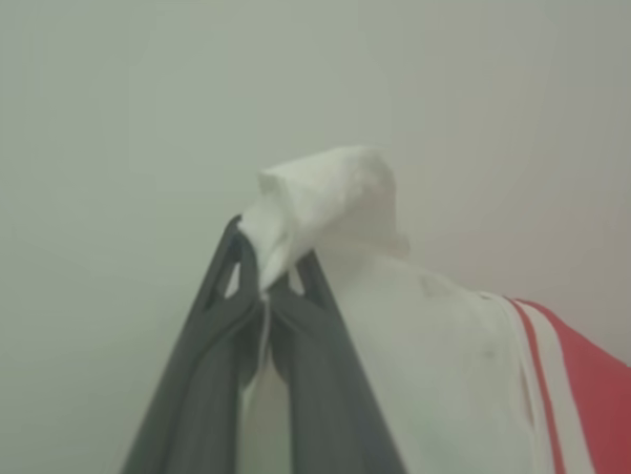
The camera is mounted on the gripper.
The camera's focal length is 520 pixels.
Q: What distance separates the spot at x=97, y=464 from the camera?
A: Approx. 26.1 centimeters
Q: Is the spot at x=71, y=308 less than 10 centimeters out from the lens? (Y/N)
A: N
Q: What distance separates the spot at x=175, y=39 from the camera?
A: Approx. 21.2 centimeters
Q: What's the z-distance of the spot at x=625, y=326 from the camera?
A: Approx. 27.8 centimeters
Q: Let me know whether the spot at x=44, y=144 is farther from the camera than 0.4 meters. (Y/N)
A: N
